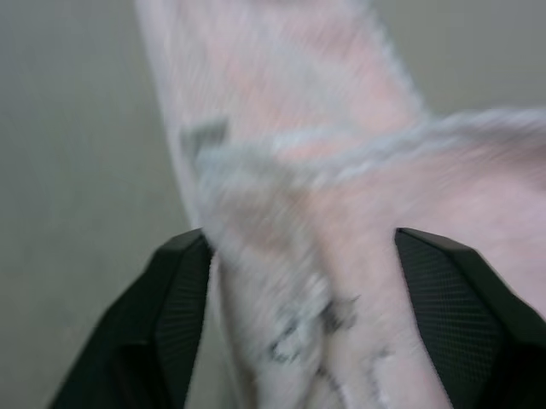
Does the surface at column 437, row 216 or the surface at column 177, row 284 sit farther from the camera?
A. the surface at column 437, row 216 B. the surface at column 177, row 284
A
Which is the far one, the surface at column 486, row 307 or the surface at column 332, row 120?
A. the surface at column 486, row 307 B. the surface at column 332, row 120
B
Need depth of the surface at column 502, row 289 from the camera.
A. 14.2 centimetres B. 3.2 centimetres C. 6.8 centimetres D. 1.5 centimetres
C
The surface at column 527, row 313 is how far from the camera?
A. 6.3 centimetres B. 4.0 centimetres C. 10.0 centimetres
A
